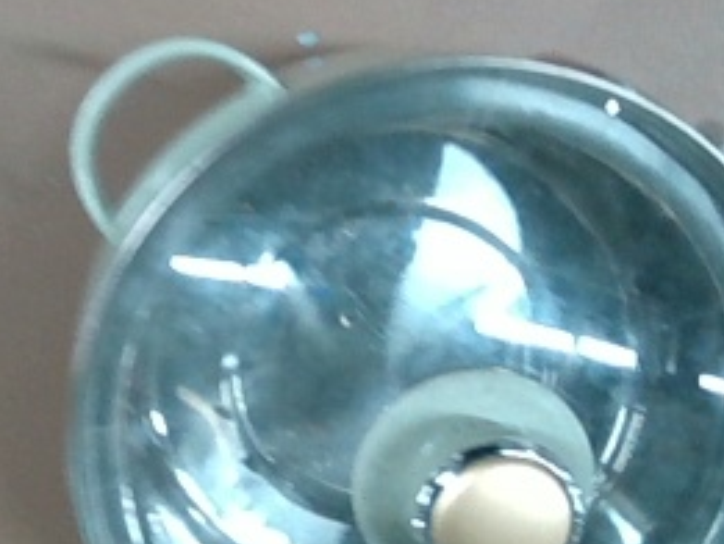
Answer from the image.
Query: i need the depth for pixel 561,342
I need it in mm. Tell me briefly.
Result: From the lens, pixel 561,342 is about 401 mm away.
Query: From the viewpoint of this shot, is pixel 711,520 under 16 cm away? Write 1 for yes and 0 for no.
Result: 0
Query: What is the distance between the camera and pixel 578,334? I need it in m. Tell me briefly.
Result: Seen from the camera, pixel 578,334 lies at a depth of 0.399 m.
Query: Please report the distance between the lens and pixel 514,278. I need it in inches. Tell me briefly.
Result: In camera coordinates, pixel 514,278 has a depth of 15.8 in.
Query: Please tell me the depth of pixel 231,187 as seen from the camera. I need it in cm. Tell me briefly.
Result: The z-distance from the camera to pixel 231,187 is 32.5 cm.
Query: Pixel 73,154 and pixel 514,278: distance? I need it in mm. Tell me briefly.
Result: Going straight from pixel 73,154 to pixel 514,278 covers 181 mm.
